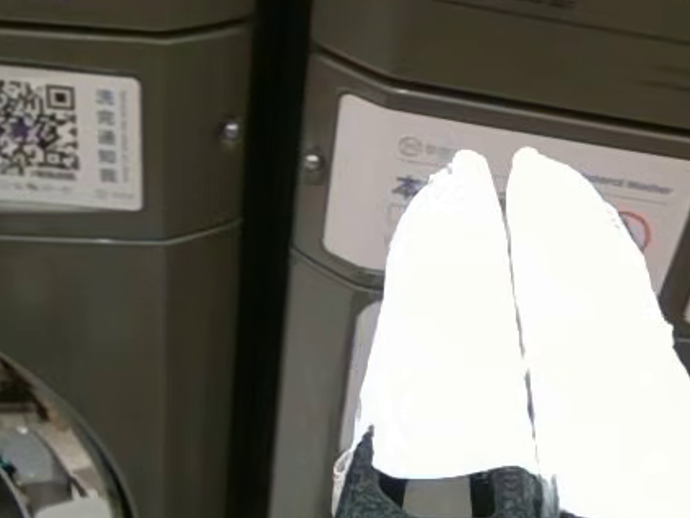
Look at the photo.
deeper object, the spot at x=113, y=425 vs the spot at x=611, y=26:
The spot at x=113, y=425.
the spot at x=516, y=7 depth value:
495 mm.
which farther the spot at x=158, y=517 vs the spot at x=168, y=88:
The spot at x=158, y=517.
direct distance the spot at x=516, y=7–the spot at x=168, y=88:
187 mm.
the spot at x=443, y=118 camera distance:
540 mm.
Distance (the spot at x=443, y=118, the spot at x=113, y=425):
330 mm.
